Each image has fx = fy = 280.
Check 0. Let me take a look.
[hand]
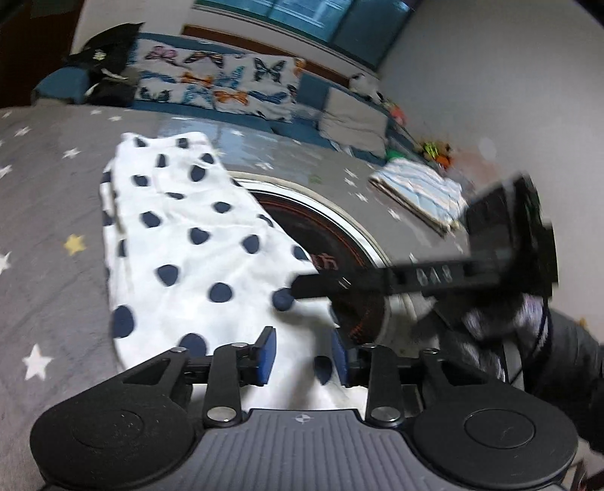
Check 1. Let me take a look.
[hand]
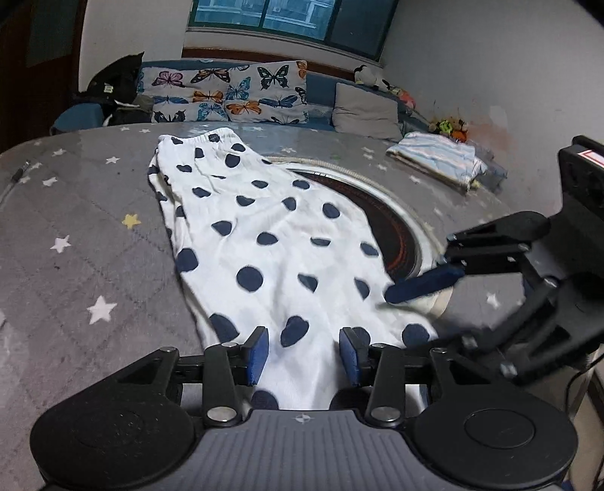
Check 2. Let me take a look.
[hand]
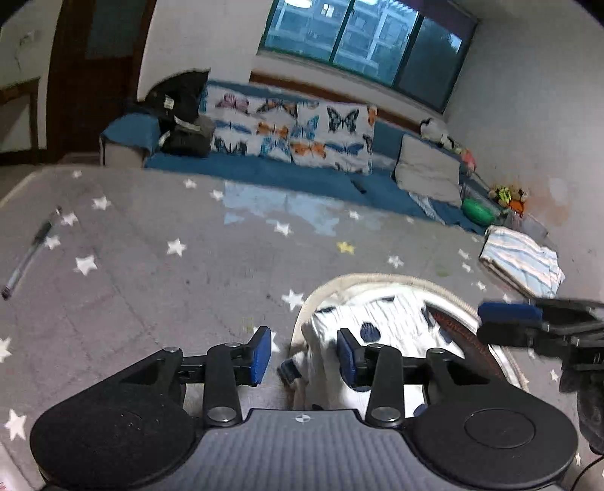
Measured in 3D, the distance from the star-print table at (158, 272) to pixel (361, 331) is one hundred eighty-seven millimetres.
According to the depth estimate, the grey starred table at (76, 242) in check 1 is one hundred ninety-three millimetres from the camera.
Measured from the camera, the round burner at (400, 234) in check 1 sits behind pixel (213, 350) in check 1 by two hundred twenty-eight millimetres.
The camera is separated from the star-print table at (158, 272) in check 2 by two hundred thirty-nine millimetres.
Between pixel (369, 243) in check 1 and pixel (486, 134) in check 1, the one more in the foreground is pixel (369, 243) in check 1.
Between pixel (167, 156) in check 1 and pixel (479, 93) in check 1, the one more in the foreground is pixel (167, 156) in check 1.
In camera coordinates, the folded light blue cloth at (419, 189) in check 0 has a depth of five hundred fifty-nine millimetres.
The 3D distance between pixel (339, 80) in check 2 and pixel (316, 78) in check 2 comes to two hundred five millimetres.
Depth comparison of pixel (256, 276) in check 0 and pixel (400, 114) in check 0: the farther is pixel (400, 114) in check 0.
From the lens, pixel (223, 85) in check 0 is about one thousand four hundred twenty-three millimetres away.
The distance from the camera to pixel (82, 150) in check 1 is three hundred seventeen millimetres.
